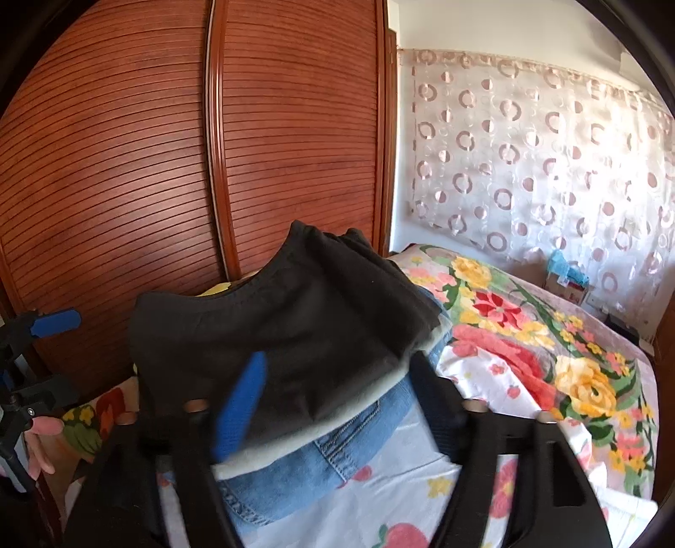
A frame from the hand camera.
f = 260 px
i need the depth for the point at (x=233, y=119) Approx. 601 mm.
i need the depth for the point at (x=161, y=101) Approx. 430 mm.
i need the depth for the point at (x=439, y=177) Approx. 1754 mm.
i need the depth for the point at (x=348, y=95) Approx. 832 mm.
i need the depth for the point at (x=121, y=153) Approx. 415 mm.
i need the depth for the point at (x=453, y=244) Approx. 1879 mm.
